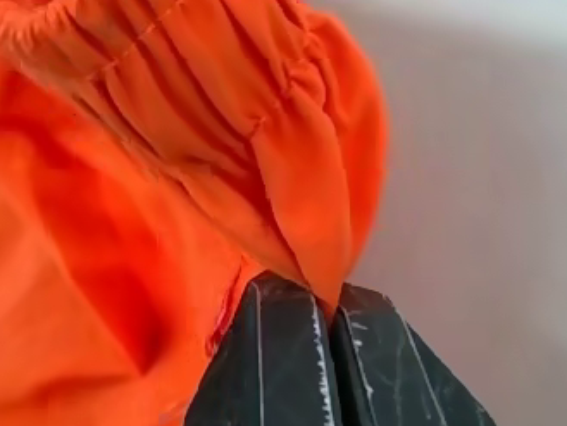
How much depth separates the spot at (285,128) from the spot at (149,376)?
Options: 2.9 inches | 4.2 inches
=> 2.9 inches
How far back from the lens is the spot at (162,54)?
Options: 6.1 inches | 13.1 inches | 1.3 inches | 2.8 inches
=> 2.8 inches
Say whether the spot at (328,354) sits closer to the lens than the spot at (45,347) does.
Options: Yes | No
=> Yes
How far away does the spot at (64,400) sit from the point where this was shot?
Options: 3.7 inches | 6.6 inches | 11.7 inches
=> 6.6 inches
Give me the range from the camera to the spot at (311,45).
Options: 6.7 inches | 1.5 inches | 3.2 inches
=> 3.2 inches
